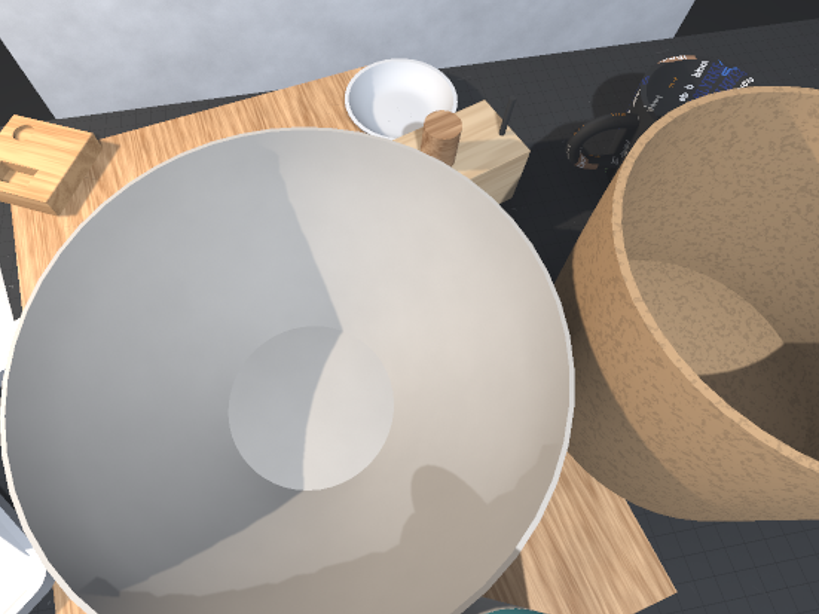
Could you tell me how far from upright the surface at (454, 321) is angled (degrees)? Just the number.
37

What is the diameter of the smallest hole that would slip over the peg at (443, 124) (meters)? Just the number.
0.02

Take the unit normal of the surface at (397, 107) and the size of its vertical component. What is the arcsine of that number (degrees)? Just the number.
90

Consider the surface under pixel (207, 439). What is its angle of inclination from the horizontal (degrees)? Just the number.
47

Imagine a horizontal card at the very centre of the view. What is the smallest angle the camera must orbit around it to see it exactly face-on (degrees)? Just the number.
25

